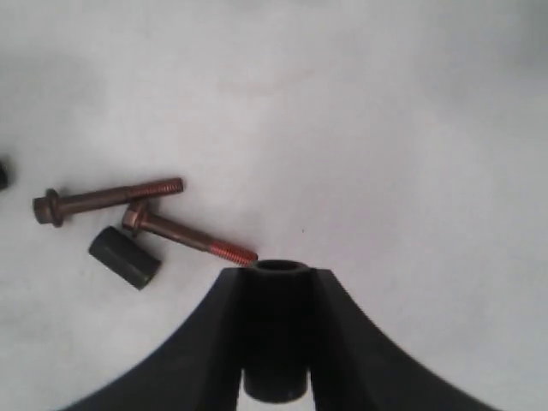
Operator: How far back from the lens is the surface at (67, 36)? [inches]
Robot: 8.6 inches
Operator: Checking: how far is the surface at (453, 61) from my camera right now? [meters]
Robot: 0.240 meters
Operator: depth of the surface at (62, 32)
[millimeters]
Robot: 218 millimeters
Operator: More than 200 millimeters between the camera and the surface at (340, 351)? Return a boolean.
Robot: False
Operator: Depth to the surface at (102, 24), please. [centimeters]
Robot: 22.0 centimeters
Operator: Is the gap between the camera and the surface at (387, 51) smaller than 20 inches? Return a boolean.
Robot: True
